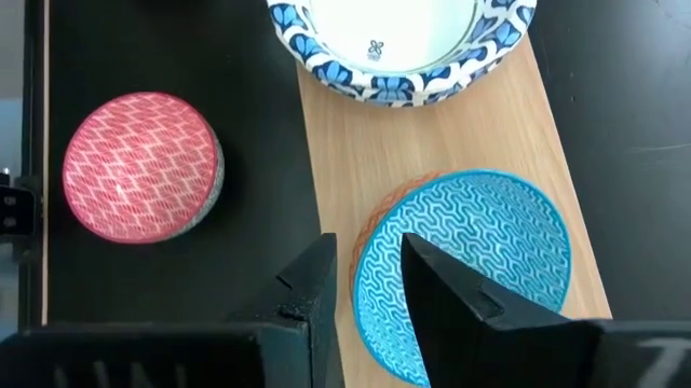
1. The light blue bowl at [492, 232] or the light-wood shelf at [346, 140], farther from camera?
The light-wood shelf.
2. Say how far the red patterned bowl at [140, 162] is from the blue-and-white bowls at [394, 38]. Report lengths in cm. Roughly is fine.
Approximately 24 centimeters.
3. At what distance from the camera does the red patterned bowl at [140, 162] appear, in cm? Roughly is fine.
Approximately 31 centimeters.
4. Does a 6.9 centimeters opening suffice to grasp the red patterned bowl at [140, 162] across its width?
No.
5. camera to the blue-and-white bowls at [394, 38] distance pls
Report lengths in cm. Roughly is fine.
Approximately 27 centimeters.
